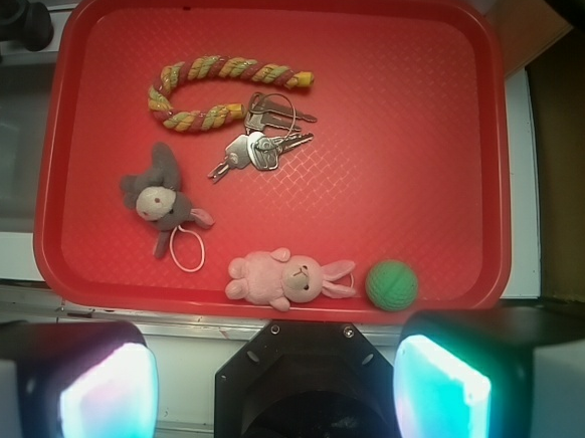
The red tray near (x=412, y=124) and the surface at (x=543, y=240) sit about seventeen centimetres from each other.
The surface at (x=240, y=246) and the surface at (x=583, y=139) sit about thirty-one centimetres from each other.
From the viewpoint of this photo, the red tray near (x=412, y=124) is thirty-one centimetres away.
